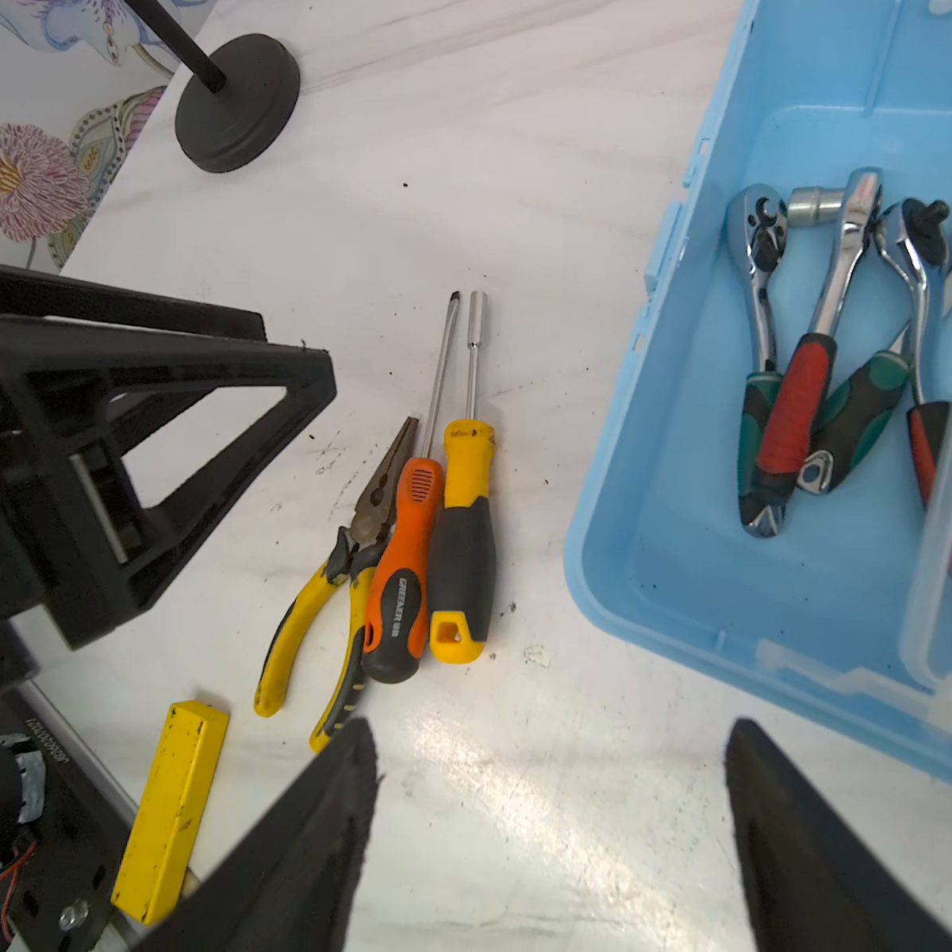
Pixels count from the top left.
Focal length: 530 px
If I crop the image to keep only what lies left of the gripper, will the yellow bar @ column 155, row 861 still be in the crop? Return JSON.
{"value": "yes"}

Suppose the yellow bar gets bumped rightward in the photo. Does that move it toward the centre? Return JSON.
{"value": "yes"}

